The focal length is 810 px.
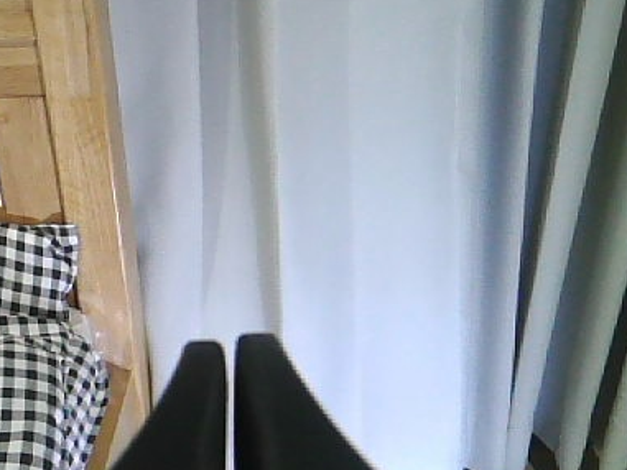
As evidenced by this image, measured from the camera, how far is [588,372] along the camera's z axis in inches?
48.84

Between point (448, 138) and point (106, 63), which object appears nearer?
point (106, 63)

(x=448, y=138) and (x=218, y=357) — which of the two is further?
(x=448, y=138)

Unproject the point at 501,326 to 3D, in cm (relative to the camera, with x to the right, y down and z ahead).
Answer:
(25.7, 12.5, 117.8)

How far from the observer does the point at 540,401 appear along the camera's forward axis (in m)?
1.33

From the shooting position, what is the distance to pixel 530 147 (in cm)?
106.5

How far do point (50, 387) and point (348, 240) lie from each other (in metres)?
0.40

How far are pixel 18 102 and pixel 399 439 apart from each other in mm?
636

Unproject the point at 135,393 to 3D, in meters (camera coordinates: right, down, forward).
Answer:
(-0.212, 0.190, 0.972)

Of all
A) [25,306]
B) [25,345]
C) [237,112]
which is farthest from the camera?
[237,112]

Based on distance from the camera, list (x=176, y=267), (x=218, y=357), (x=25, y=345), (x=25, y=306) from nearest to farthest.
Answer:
(x=218, y=357)
(x=25, y=345)
(x=25, y=306)
(x=176, y=267)

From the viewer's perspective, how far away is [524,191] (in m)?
1.07

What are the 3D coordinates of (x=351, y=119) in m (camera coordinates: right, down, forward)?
(0.043, -0.132, 0.930)

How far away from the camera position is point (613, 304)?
1178mm

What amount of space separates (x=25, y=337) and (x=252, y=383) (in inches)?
29.78

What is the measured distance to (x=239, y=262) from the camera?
0.99 metres

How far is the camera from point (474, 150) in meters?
0.94

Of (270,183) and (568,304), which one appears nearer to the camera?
(270,183)

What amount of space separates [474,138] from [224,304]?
0.36 meters

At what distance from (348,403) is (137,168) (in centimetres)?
40.2

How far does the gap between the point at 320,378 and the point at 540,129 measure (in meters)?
0.42

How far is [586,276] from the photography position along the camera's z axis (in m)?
1.20

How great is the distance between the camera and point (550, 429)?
134.5 centimetres
